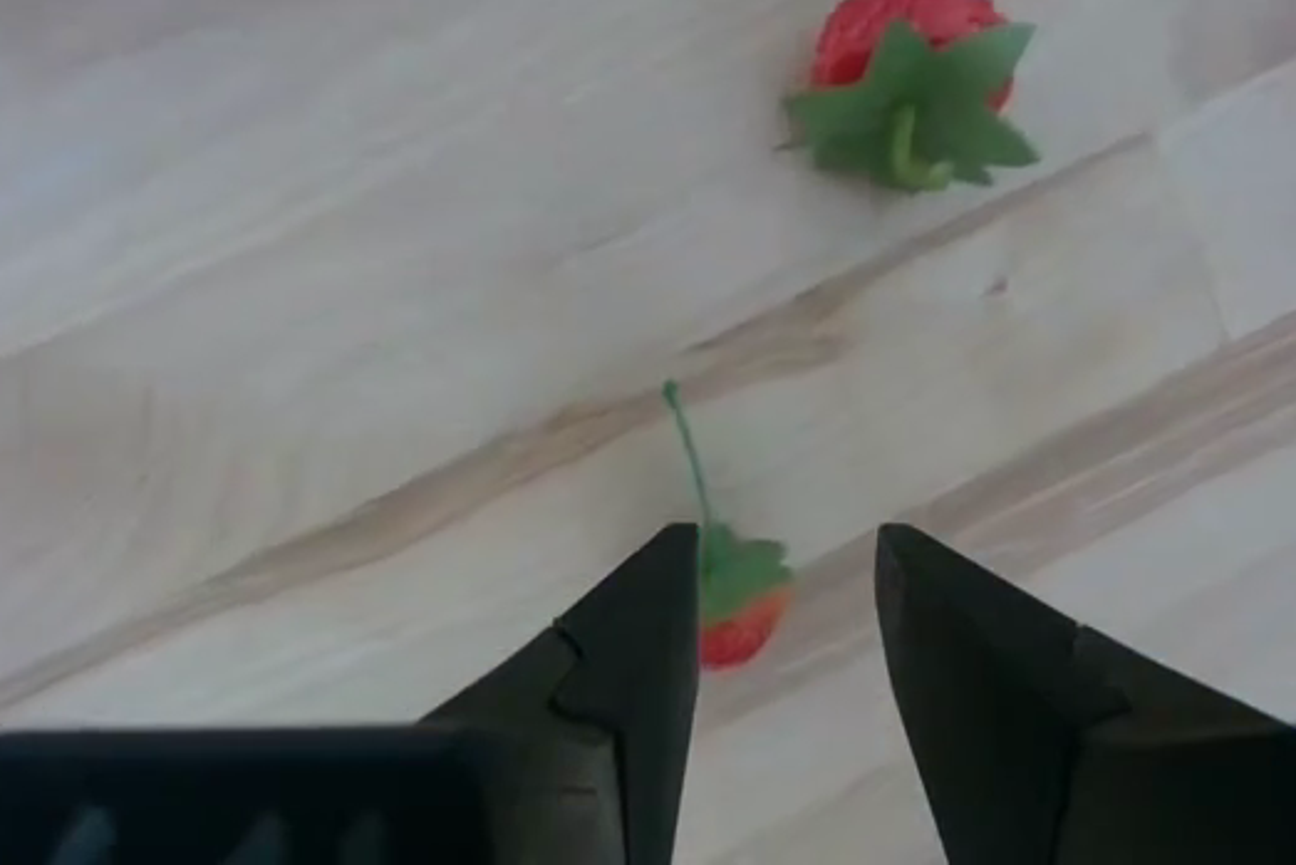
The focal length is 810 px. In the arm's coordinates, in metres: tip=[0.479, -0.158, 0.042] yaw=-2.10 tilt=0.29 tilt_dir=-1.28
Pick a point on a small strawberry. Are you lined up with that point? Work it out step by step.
Small strawberry: at (895, 110)
Going straight down, the gripper lands at: (732, 497)
Gap right in the picture ≈ 0.021 m
Gap up in the picture ≈ 0.065 m
Picture right, in the arm's axes = (cos(yaw), sin(yaw)) = (cos(-2.10), sin(-2.10)) = (-0.505, -0.863)
Picture up, in the arm's axes = (-sin(yaw), cos(yaw)) = (0.863, -0.505)
Move = gap right · picture right + gap up · picture up = 0.021 · (-0.505, -0.863) + 0.065 · (0.863, -0.505) = (0.045, -0.051) m
Target = tip + move = (0.479, -0.158) + (0.045, -0.051) = (0.524, -0.209) m
Distance to move = √(0.045² + (-0.051)²) = 0.068 m
Lined up (within 0.02 m)? 0.068 ≥ 0.02, so no
